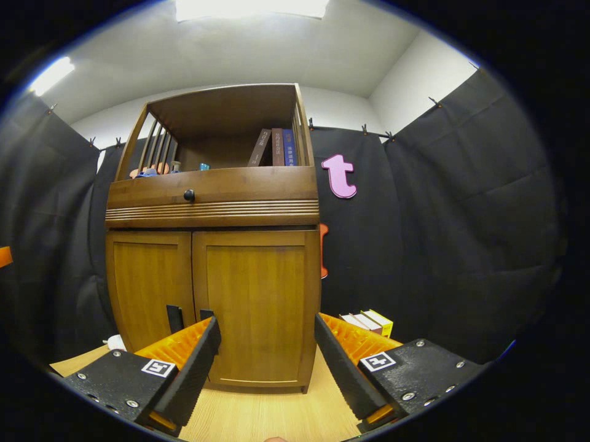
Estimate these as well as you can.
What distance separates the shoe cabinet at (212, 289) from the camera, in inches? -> The depth is 15.5 inches.
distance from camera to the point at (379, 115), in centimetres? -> The depth is 193.0 centimetres.
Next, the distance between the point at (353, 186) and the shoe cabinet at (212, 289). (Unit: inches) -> I'd say 38.0 inches.
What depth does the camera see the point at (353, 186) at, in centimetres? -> That's 109.6 centimetres.
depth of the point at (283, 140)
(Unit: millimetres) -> Roughly 702 millimetres from the viewpoint.
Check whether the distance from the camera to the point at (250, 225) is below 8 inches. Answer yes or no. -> no
